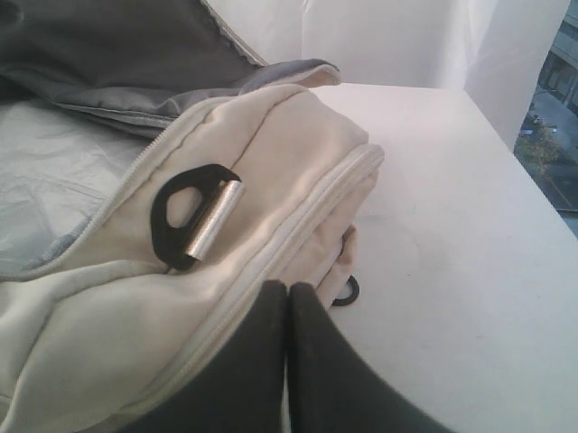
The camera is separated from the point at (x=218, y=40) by 49 centimeters.
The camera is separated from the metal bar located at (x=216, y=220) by 19 centimeters.
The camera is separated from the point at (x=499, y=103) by 77 centimeters.
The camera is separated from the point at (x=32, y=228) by 27 centimeters.
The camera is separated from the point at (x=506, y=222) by 42 centimeters.
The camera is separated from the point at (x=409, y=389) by 28 centimeters.
